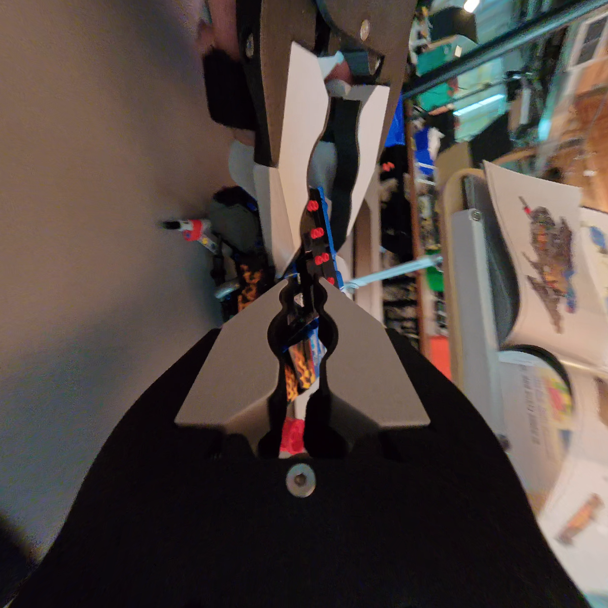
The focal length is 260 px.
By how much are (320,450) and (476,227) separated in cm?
24.8

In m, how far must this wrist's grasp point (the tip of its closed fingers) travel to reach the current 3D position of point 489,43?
1.039

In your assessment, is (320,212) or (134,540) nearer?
(134,540)

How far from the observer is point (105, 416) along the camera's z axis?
0.436ft

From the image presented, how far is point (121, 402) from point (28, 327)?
0.182 feet

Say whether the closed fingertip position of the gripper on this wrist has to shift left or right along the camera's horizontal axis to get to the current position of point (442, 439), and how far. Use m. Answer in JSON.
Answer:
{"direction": "right", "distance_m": 0.032}

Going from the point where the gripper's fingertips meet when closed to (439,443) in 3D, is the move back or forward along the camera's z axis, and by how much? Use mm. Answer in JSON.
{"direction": "back", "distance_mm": 93}

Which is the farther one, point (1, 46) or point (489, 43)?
point (489, 43)

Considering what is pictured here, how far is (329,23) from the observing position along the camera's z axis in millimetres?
97

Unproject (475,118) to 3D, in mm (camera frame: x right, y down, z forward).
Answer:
(3205, -3466, 4768)

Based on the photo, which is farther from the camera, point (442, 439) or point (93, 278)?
point (93, 278)

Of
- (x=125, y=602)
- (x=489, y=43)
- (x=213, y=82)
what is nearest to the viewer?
(x=125, y=602)

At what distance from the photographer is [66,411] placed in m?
0.120

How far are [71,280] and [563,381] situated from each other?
285 millimetres

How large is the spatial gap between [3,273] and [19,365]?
39 mm

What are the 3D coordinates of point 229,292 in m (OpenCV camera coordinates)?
(-0.050, -0.008, 0.172)

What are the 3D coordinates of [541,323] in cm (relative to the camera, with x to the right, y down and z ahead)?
(19.0, 1.6, 20.4)

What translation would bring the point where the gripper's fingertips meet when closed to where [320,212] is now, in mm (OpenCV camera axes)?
(10, -43, 8)

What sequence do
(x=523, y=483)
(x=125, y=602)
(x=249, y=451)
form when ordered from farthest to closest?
(x=523, y=483), (x=249, y=451), (x=125, y=602)

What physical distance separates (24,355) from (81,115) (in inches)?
4.84

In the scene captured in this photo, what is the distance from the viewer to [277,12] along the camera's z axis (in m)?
0.084

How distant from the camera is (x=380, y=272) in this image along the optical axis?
32.8 centimetres

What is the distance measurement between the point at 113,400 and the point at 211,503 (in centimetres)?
12.5

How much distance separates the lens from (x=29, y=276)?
11.3 centimetres

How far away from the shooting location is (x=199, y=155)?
0.196m

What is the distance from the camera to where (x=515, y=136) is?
4.931m

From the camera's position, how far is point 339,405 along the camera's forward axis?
0.069 meters
